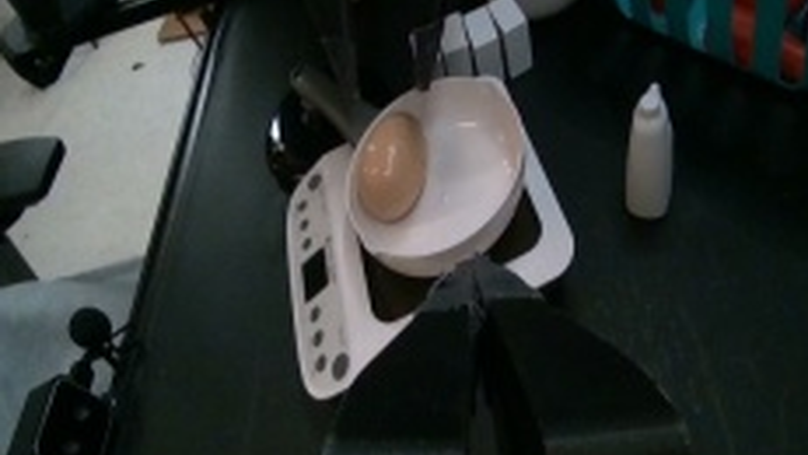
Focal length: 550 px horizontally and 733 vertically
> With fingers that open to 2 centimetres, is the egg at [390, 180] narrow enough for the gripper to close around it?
no
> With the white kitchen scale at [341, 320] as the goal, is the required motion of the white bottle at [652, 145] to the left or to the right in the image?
left
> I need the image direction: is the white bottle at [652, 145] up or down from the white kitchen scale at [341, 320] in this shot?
up
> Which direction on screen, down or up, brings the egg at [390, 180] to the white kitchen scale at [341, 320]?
down
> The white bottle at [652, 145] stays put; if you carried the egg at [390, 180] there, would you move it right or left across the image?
right
